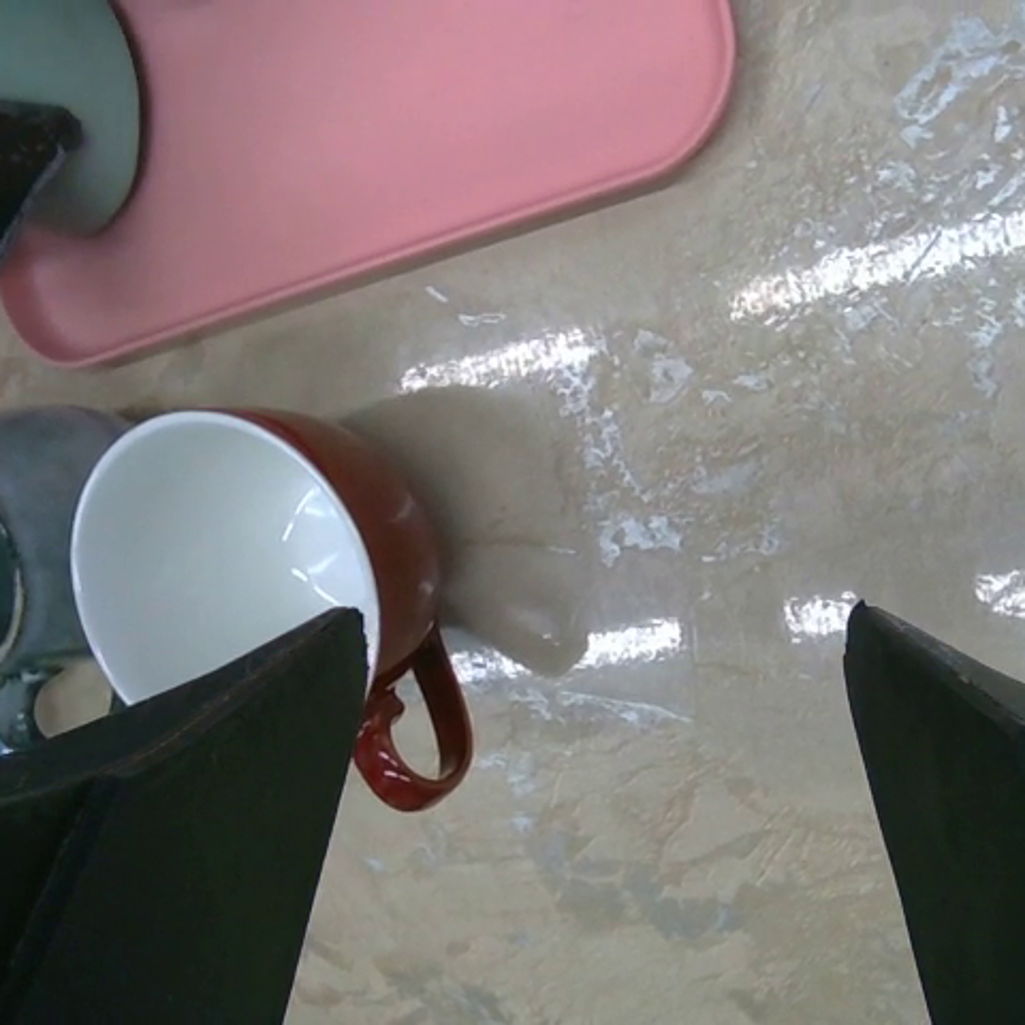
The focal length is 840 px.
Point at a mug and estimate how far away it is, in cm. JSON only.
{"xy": [231, 524], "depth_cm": 30.1}
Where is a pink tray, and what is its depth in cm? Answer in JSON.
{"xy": [334, 139], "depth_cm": 29.2}
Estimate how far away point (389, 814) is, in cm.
34.7
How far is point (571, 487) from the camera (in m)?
0.293
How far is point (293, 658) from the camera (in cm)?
11.6
